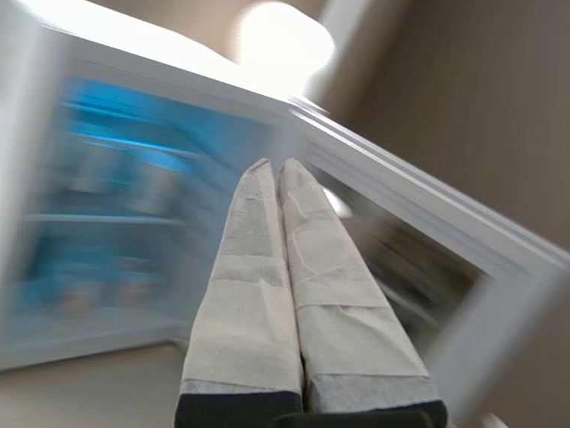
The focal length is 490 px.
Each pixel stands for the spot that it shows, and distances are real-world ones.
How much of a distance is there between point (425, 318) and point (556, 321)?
1375 mm

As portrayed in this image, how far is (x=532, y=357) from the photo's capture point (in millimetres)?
1852

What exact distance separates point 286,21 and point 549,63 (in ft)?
3.405

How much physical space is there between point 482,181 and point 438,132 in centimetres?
22.8

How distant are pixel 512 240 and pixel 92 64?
1.552 feet

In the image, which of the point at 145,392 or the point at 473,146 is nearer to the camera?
the point at 145,392

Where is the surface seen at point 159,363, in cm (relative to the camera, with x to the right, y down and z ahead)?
(-20.5, 24.2, 79.2)

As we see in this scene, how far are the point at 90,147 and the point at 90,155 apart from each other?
0.015 meters

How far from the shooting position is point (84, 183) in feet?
2.392

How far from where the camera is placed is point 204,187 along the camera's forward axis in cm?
79.8

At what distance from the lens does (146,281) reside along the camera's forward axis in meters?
0.783

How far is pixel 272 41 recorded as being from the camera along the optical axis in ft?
3.363

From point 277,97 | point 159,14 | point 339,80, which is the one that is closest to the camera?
point 277,97

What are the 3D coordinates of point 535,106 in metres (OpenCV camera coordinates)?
(0.810, -0.351, 1.685)

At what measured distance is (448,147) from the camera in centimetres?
184.2

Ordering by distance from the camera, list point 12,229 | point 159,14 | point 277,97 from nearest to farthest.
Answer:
point 12,229
point 277,97
point 159,14

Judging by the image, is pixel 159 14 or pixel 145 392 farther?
pixel 159 14

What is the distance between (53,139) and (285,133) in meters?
0.322

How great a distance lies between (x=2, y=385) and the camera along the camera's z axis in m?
0.616

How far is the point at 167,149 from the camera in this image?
2.531 ft

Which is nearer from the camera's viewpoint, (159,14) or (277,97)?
(277,97)

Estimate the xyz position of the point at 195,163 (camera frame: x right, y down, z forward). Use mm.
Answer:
(-149, -85, 810)

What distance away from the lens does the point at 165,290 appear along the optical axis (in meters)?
0.854
